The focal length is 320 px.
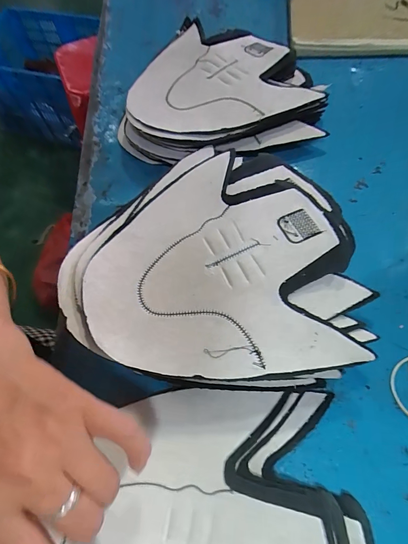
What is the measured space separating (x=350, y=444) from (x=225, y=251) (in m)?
0.16

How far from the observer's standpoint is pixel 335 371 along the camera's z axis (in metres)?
0.21

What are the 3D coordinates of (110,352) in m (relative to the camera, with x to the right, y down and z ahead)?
(-0.063, 0.054, 0.212)

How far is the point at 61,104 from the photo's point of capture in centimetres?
130.4

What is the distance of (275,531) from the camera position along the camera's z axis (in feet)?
0.63

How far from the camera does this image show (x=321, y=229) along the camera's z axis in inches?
9.98

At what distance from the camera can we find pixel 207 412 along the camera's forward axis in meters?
0.23

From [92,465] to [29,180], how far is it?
5.309ft

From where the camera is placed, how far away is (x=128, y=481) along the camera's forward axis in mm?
211

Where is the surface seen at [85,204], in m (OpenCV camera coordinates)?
(-0.125, -0.072, 0.334)

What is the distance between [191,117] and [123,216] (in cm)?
13.5

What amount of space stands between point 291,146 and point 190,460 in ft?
1.02

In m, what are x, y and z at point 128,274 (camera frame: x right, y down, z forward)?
(-0.059, 0.002, 0.245)

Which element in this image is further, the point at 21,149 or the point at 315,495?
the point at 21,149

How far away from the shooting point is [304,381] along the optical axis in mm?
224

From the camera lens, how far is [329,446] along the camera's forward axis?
0.22 meters

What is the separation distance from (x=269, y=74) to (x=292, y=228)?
0.22 m

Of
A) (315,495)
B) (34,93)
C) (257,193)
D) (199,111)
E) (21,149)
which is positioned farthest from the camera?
(21,149)

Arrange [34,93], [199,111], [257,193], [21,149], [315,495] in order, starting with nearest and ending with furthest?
[315,495] → [257,193] → [199,111] → [34,93] → [21,149]

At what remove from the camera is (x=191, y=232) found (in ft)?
0.85

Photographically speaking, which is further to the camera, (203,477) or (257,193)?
(257,193)

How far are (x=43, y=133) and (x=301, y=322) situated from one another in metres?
1.68
